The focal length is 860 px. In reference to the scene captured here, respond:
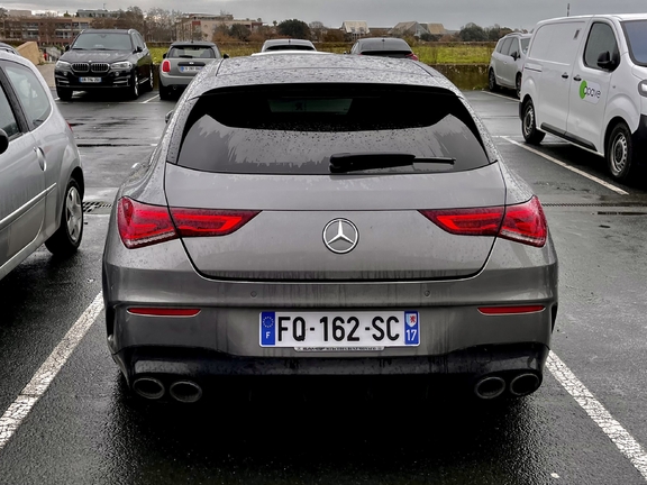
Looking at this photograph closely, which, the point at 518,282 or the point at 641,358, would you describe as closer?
the point at 518,282

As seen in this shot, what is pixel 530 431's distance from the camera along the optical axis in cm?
365

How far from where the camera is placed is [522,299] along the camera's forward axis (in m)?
3.17

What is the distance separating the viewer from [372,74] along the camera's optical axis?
3727 mm

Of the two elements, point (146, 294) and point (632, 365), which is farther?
point (632, 365)

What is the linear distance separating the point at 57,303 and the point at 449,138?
10.3 feet

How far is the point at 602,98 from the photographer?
34.5 ft

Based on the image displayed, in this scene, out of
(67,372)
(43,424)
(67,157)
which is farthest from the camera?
(67,157)

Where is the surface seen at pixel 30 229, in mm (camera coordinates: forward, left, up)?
(5429, 1856, 82)

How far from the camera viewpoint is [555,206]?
9.04 m

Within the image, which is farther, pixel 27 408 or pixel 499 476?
pixel 27 408

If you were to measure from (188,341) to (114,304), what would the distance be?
1.11 ft

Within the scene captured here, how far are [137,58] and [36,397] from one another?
70.4ft

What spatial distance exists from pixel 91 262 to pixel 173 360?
11.8 ft

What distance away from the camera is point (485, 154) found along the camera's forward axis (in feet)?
11.2

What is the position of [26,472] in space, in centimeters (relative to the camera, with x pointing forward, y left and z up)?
(325, 113, -87)

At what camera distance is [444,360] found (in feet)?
10.2

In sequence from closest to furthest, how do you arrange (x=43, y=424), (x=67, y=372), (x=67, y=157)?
(x=43, y=424)
(x=67, y=372)
(x=67, y=157)

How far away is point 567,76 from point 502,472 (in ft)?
30.5

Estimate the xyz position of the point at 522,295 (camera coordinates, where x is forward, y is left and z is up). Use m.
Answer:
(3.17, -0.74, -0.20)

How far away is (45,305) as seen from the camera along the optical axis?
546 centimetres

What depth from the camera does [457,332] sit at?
3104 millimetres

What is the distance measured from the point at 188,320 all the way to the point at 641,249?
5149 mm
